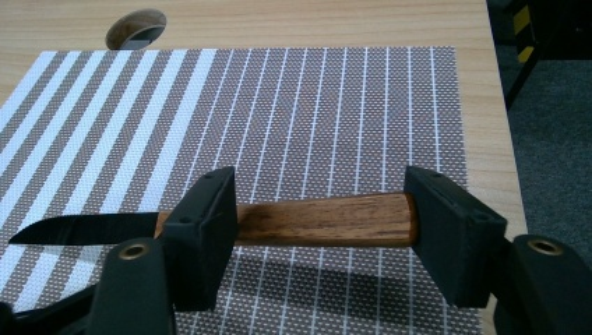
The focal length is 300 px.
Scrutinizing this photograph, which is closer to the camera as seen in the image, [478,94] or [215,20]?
[478,94]

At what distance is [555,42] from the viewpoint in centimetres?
93.6

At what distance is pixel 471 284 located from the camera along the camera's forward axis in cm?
7.0

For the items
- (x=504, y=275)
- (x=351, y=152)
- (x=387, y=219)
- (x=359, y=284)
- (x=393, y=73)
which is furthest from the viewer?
(x=393, y=73)

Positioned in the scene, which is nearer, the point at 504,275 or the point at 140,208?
the point at 504,275

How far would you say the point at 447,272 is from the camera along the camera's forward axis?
7.4 centimetres

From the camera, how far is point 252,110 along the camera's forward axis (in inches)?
7.13

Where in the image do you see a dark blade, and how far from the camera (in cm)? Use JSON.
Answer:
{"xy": [102, 228], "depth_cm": 15.2}

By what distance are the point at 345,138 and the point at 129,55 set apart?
0.174 m

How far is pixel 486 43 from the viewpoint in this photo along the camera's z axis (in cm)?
18.0

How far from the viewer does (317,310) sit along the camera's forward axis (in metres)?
0.127

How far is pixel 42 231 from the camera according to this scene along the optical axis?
0.162 m

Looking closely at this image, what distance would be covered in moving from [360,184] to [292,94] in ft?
0.232

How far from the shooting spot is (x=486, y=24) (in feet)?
0.611

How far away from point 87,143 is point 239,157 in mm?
102

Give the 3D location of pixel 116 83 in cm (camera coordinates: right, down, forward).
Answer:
(-12.5, -5.9, 21.0)

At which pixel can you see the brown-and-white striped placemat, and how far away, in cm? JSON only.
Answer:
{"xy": [313, 105], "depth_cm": 17.7}

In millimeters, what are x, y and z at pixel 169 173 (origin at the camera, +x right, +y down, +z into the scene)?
(-70, 4, 169)

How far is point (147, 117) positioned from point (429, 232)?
0.580ft
